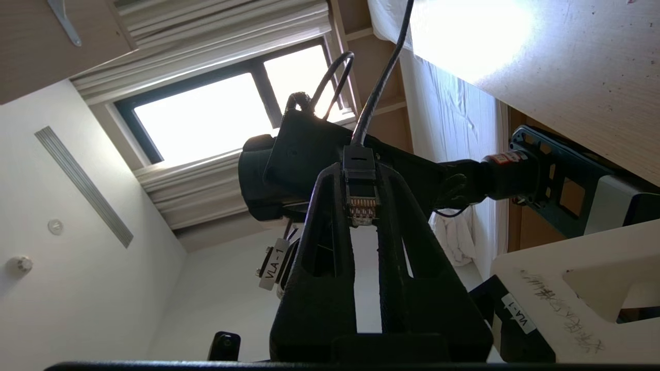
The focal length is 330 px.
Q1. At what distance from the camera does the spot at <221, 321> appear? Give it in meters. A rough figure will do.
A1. 2.49 m

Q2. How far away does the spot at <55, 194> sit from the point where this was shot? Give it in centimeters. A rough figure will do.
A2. 201 cm

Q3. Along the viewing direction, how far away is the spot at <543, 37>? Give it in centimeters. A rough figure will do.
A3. 50 cm

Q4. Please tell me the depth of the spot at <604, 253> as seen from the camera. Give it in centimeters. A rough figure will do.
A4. 33 cm

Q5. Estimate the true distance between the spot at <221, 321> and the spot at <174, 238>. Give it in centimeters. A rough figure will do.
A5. 106 cm

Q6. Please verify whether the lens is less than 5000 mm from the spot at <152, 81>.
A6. Yes

